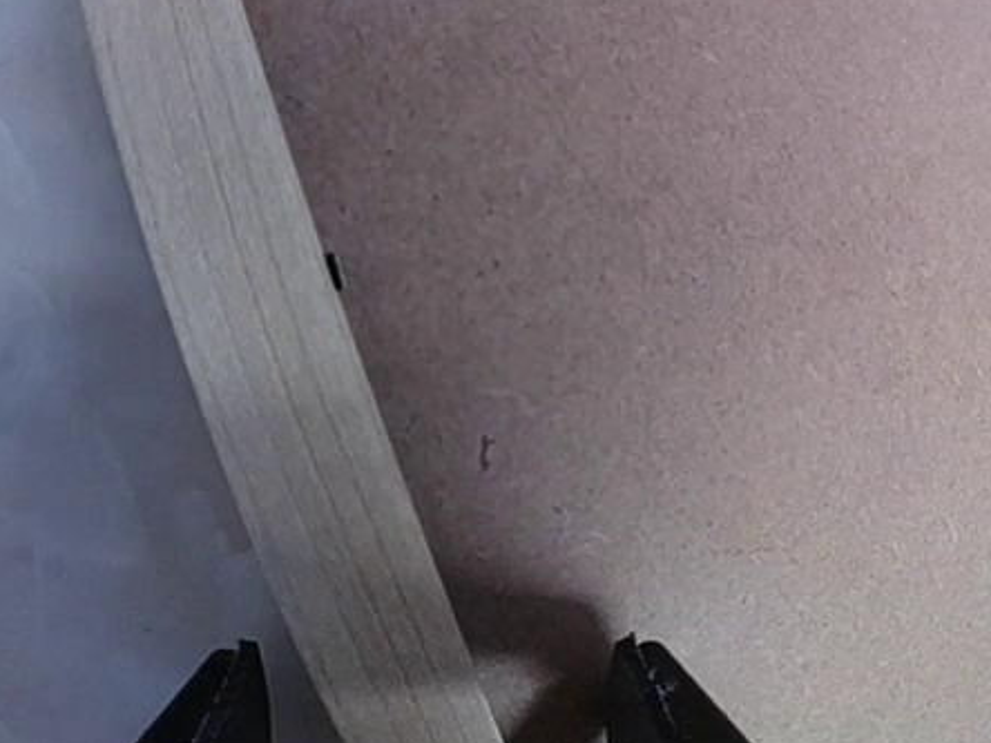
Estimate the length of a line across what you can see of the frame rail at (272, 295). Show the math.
True span ≈ 1.8 cm
Endpoints: (175, 329), (327, 277)
Apparent span = √((327 − 175)² + (329 − 277)²) = 161 px
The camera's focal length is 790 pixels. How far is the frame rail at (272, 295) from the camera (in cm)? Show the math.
Distance from the camera = focal length × true span / apparent span = 790 × 1.8 / 161 = 8.8 cm
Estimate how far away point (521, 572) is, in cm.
9.7
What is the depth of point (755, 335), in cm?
10.8
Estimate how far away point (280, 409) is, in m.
0.084
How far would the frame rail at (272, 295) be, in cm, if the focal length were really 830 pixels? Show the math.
Distance from the camera = focal length × true span / apparent span = 830 × 1.8 / 161 = 9.3 cm
